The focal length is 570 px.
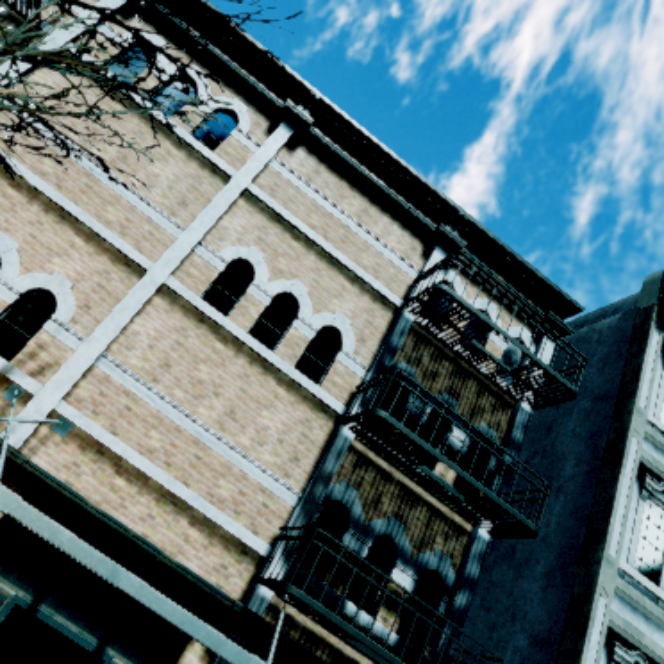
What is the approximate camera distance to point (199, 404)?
28.9 feet

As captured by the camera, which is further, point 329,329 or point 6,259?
point 329,329

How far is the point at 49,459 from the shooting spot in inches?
303

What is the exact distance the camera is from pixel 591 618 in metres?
9.38

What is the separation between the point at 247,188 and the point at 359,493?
5.68 metres

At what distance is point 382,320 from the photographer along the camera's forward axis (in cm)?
1079

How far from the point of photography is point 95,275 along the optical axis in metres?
8.70

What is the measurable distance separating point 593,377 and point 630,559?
4076mm

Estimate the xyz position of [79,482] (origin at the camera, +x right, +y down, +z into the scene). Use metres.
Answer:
(-3.44, 2.01, 7.79)

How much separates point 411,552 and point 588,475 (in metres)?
4.12

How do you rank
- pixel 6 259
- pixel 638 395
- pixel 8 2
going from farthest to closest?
1. pixel 638 395
2. pixel 8 2
3. pixel 6 259

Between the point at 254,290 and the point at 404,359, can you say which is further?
the point at 404,359

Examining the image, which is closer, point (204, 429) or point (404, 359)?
point (204, 429)

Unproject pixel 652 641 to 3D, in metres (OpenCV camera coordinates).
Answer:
(5.08, 4.90, 9.76)

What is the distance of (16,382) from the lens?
7.72 m

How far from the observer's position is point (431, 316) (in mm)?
10691

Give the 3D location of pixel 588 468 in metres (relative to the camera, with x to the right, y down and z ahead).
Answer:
(4.93, 2.59, 11.52)

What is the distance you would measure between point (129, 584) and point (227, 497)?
3510mm

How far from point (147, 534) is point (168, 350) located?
104 inches

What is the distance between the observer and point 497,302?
1222cm

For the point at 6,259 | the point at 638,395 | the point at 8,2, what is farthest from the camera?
the point at 638,395

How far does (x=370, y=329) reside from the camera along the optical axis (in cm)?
1061

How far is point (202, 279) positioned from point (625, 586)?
858 cm
